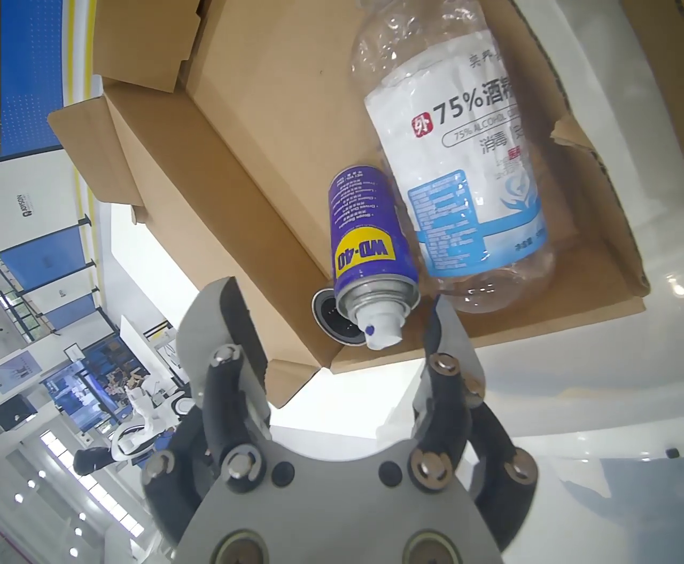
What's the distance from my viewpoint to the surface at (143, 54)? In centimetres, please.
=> 18.2
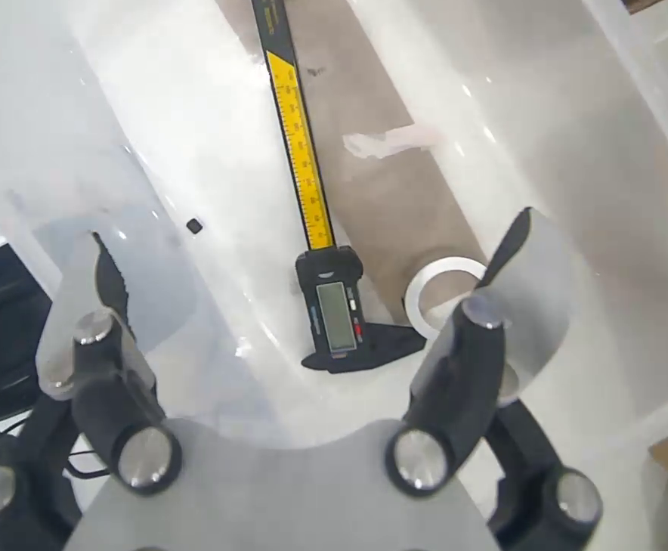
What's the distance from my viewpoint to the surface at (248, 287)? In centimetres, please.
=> 21.7
